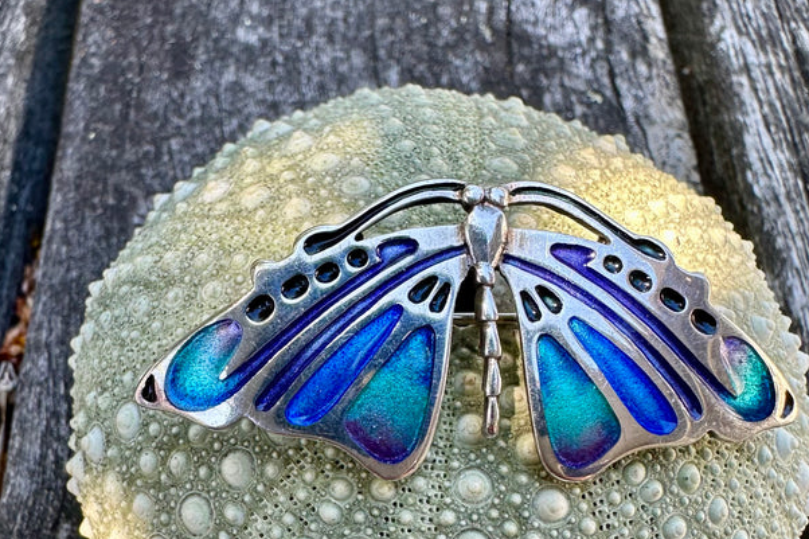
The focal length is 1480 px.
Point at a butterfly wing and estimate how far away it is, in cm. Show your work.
Position in the image: (331, 347)
Edge pixels: (143, 403), (454, 299)
Size in pixels = √((454 - 143)² + (403 - 299)²) = 328 px
Real size ≈ 2.4 cm
Depth = focal length × real size / size in pixels = 1480 × 2.4 / 328 = 10.8 cm
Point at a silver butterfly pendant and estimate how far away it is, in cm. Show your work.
Position in the image: (399, 325)
Edge pixels: (179, 342), (781, 374)
Size in pixels = √((781 - 179)² + (374 - 342)²) = 603 px
Real size ≈ 4.4 cm
Depth = focal length × real size / size in pixels = 1480 × 4.4 / 603 = 10.8 cm
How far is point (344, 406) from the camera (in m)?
0.107
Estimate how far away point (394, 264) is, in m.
0.108
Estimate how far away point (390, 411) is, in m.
0.107
